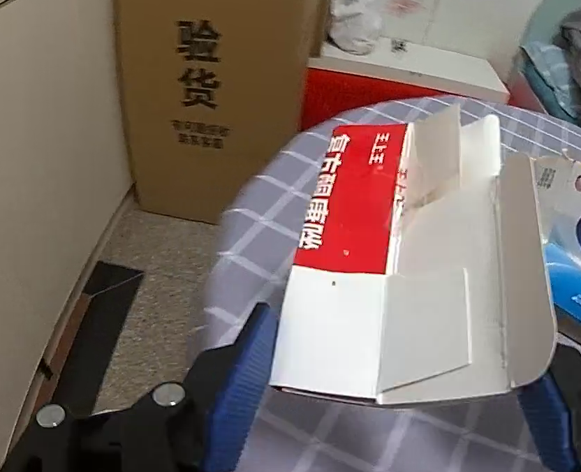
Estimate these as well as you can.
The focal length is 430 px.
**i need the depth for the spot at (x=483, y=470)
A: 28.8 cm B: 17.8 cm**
B: 17.8 cm

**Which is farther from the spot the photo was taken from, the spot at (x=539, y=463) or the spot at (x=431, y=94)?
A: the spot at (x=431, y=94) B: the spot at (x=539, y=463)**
A: the spot at (x=431, y=94)

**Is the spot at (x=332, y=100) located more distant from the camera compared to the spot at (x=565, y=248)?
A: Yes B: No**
A: Yes

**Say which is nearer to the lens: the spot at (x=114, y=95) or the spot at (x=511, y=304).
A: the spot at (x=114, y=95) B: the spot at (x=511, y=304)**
B: the spot at (x=511, y=304)

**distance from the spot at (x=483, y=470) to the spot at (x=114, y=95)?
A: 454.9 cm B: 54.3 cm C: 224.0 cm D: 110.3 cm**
D: 110.3 cm

